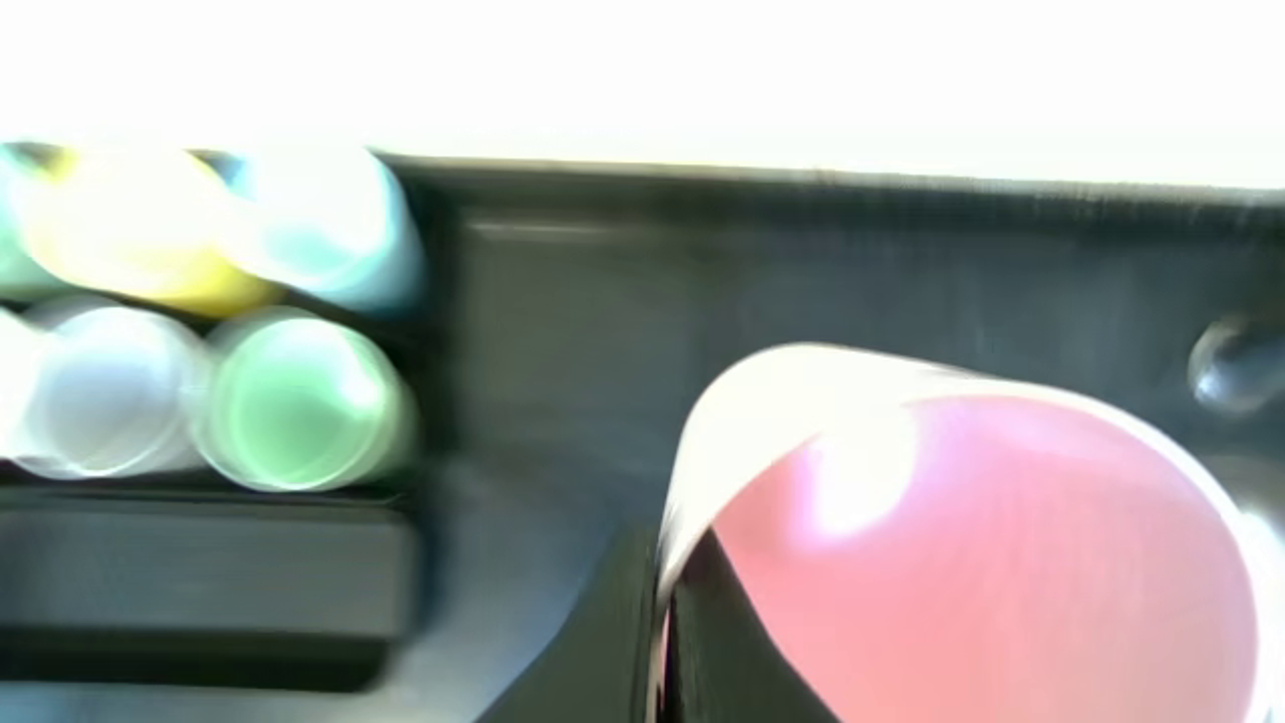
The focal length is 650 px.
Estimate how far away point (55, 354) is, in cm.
27.8
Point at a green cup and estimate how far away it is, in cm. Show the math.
Position in the image: (306, 424)
Opposite edges: (294, 490), (323, 322)
Size in pixels = √((323 - 294)² + (490 - 322)²) = 170 px
Physical size ≈ 7.2 cm
Depth = focal length · physical size / size in pixels = 650 · 7.2 / 170 = 27.5 cm
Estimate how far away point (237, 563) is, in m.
0.337
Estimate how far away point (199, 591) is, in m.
0.334
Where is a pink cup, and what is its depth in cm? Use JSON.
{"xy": [1000, 573], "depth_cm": 13.1}
